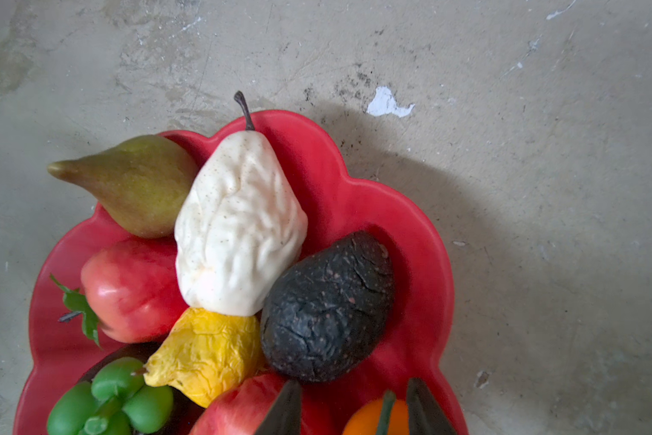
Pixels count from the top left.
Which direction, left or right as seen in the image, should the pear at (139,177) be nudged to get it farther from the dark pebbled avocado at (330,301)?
left

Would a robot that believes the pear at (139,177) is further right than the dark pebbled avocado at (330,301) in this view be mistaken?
yes

